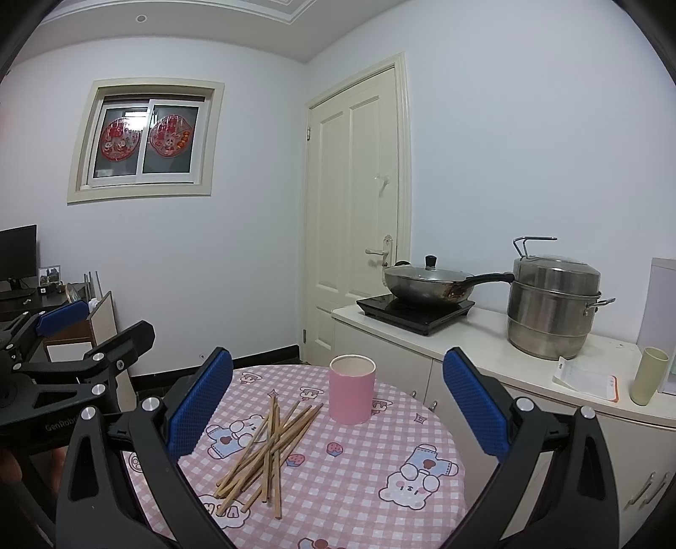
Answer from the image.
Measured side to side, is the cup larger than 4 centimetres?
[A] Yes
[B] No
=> [A]
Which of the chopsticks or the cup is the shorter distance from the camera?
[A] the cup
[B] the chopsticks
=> [B]
